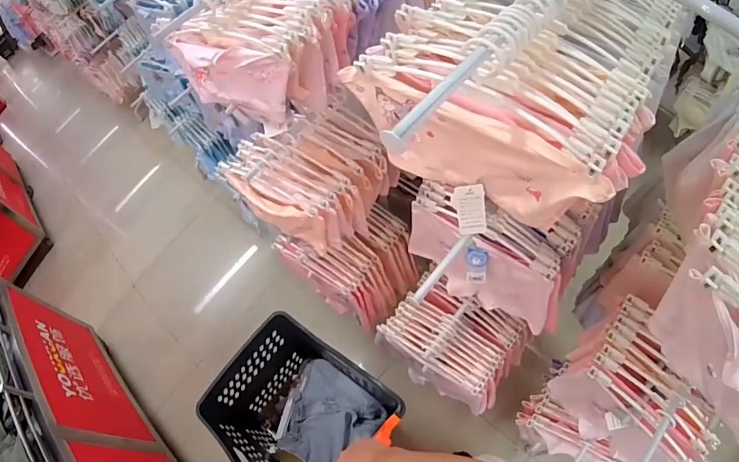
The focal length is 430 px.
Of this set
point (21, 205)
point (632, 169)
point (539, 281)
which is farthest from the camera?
point (21, 205)

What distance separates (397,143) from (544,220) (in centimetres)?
19.5

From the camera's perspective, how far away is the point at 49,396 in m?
0.91

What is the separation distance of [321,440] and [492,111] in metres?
1.00

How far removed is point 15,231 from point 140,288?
0.96 m

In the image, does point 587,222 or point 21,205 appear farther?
point 21,205

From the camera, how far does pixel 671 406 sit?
0.43 metres

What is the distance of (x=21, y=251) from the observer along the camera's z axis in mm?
1873

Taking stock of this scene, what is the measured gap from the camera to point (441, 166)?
495 millimetres

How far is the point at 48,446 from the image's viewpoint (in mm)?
763

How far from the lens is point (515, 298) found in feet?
2.46

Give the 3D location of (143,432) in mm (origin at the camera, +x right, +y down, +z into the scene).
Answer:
(-821, 692, 1232)

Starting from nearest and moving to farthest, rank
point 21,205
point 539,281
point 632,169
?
1. point 632,169
2. point 539,281
3. point 21,205

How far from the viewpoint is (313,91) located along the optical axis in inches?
24.12

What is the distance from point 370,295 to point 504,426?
2.422 ft

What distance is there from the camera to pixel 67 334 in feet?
4.47

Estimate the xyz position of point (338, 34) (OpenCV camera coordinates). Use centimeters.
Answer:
(-4.2, -27.7, 54.8)

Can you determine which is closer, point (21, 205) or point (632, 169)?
point (632, 169)

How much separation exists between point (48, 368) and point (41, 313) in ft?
1.32

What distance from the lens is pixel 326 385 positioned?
115.4 centimetres

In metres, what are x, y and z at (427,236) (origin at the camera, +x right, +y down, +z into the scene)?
(0.113, 0.010, 0.820)

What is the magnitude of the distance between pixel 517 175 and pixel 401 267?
2.455 feet
